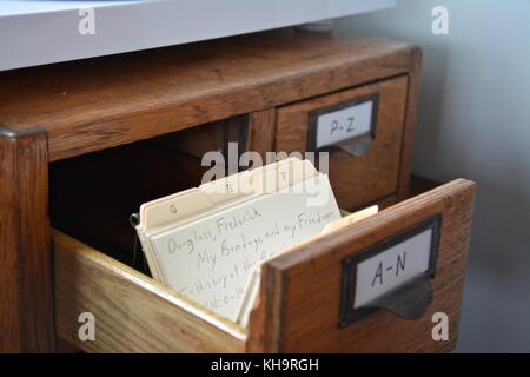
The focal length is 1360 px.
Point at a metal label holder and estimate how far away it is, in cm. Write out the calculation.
Location: (398, 296)
Edge pixels: (338, 325), (438, 245)
Size in pixels = √((438 − 338)² + (325 − 245)²) = 128 px
True size ≈ 7.5 cm
Depth = focal length × true size ÷ size in pixels = 1360 × 7.5 ÷ 128 = 79.7 cm
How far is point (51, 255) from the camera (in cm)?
83.9
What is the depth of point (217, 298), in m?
0.85
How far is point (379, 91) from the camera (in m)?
1.07
